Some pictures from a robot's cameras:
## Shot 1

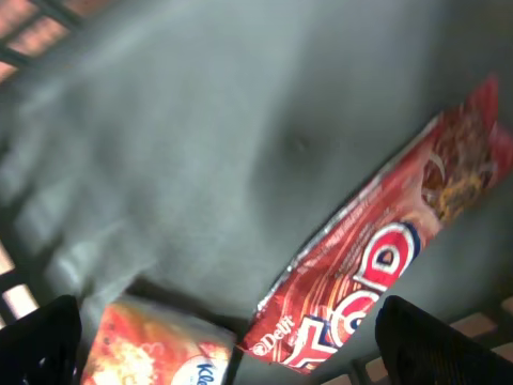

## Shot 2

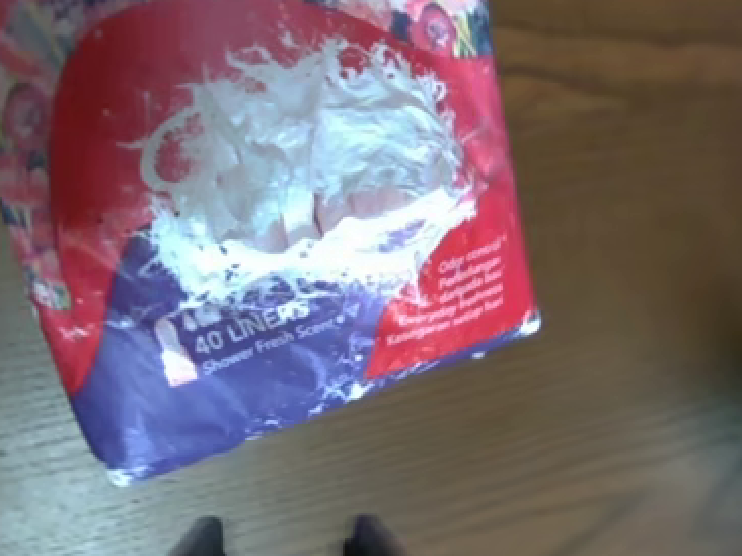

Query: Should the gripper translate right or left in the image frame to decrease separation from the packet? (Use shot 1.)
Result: Right.
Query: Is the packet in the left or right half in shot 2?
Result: Left.
